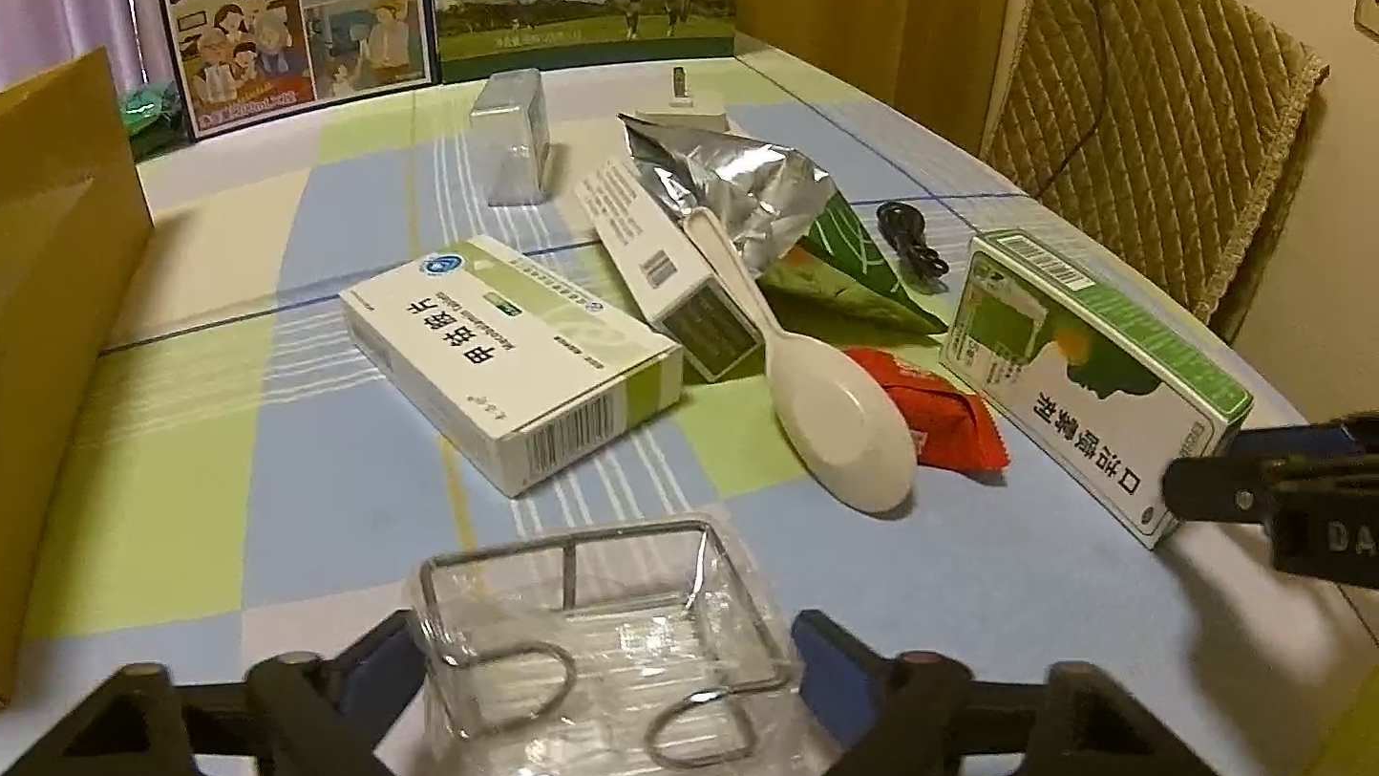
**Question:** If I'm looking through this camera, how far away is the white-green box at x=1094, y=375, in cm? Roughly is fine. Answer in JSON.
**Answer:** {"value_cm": 19}

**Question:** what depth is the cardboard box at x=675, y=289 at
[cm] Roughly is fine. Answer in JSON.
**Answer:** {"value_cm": 23}

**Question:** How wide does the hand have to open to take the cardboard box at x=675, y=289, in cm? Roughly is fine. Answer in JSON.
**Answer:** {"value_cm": 3}

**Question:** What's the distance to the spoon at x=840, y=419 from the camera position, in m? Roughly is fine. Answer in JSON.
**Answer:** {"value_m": 0.20}

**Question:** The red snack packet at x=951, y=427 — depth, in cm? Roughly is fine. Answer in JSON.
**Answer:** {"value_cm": 21}

